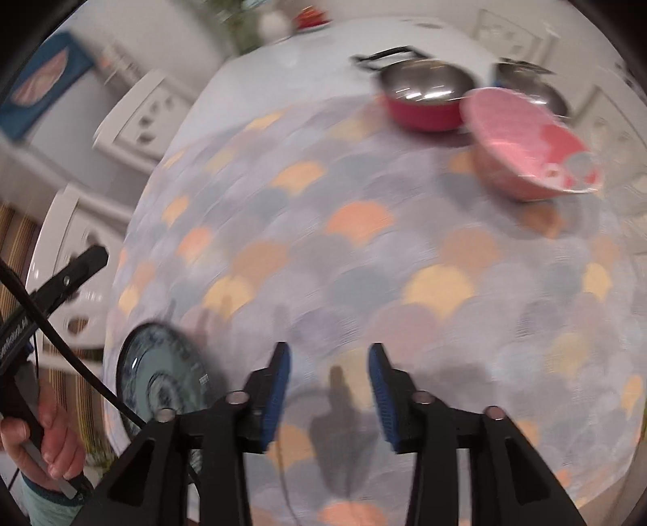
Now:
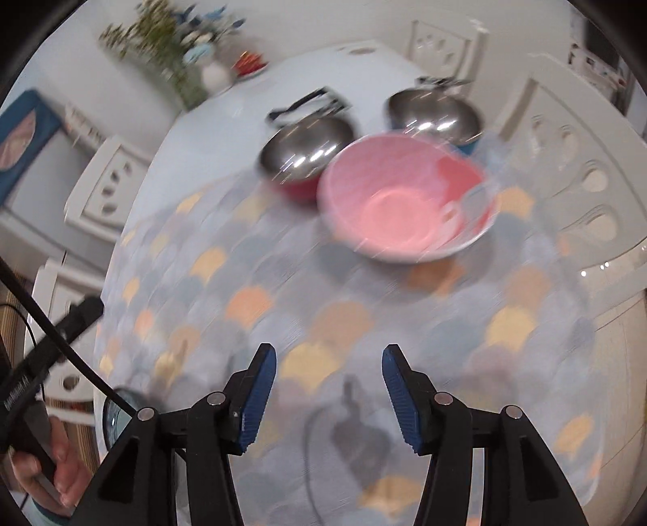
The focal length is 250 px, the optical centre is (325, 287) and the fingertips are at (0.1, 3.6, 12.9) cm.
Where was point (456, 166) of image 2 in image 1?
[563, 134]
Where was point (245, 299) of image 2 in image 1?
[355, 213]
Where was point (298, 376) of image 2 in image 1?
[428, 300]
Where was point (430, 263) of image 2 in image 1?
[538, 209]
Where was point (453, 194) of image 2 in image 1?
[555, 156]
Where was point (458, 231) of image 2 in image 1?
[568, 184]
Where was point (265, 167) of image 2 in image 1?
[386, 87]
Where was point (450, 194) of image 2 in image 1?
[552, 156]
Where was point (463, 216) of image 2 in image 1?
[568, 174]
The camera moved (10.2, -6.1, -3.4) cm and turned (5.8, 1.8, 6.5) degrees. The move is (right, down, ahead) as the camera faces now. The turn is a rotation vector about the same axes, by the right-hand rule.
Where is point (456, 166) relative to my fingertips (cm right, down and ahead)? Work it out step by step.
Same point in image 1: (563, 134)
Lens distortion: too large to triangulate
Depth by eye ≈ 18.7 cm
Right of the camera ≈ 12.0 cm
Down from the camera ≈ -11.1 cm
From the fingertips = (right, down, depth) - fingertips = (12.0, -11.1, 18.7) - (0.1, 3.6, 12.9) = (11.9, -14.7, 5.8) cm
Would the fingertips close on that exact spot? no
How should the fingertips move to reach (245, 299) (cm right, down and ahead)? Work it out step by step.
Same point in image 1: (355, 213)
Lens distortion: small
Without the rotation = (355, 213) rotated by (-5.8, -1.8, -6.5) degrees = (340, 238)
Parallax in x = 340 - 245 = 95 px
Pixels from centre = 340 - 325 = 15 px
Depth = (focal length * move right - pixels from centre * move ahead) / parallax = (250 * 10.2 - 15 * (-3.4)) / 95 = (2550 - (-51)) / 95 = 2601 / 95 = 27.4 cm
Right of the camera ≈ -9.1 cm
Down from the camera ≈ 1.4 cm
From the fingertips = (right, down, depth) - fingertips = (-9.1, 1.4, 27.4) - (0.1, 3.6, 12.9) = (-9.2, -2.2, 14.5) cm
Would the fingertips close on that exact spot? no
